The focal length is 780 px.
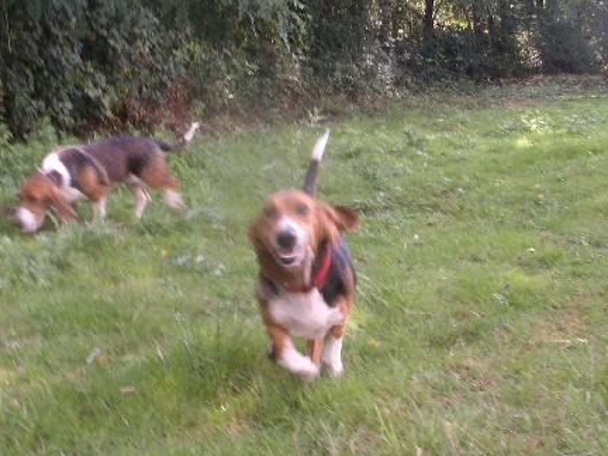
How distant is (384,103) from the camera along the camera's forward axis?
698 inches

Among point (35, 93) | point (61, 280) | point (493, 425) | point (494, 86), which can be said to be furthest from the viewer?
point (494, 86)

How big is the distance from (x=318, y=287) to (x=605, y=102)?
53.8 feet

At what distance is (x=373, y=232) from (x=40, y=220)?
2.90 m

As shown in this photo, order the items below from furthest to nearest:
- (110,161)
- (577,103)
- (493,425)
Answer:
(577,103), (110,161), (493,425)

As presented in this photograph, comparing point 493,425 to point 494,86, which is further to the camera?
point 494,86

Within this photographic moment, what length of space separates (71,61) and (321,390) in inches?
340

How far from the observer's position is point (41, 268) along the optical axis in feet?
18.8

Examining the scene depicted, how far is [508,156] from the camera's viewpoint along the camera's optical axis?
10.4 metres

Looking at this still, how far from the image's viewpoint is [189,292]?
17.3ft

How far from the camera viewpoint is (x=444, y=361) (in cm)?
412

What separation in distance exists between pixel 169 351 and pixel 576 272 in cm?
297

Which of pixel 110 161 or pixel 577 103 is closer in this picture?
pixel 110 161

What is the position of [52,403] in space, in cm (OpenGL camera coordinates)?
(-116, -81, -362)

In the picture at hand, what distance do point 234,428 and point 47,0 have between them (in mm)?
6729

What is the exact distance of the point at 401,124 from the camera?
47.8 ft

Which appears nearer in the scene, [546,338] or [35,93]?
[546,338]

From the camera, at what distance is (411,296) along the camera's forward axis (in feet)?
16.7

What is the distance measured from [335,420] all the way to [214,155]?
22.6 ft

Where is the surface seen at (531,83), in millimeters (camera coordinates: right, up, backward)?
(6383, 4070, -22137)

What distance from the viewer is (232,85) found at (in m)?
14.5

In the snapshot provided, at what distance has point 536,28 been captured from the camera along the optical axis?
2362 cm

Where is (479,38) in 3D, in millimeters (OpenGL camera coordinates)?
(5018, 5440, -22466)
